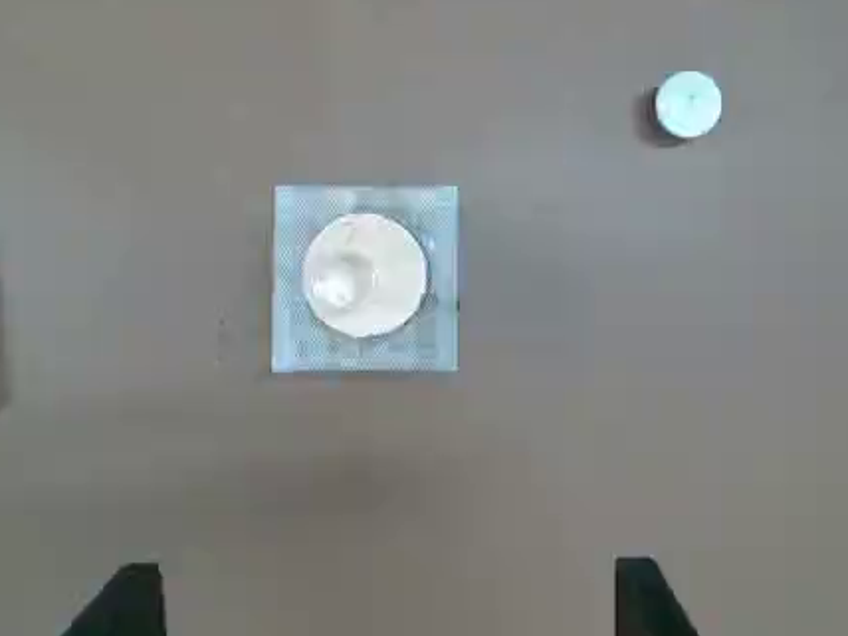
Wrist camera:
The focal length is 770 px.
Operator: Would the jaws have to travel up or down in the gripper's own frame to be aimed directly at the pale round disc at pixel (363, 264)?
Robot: Up.
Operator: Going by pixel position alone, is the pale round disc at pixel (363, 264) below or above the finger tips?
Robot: Above.
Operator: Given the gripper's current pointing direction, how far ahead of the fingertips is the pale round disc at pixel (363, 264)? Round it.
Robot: 0.36 m.
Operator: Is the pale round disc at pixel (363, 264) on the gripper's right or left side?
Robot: Left.
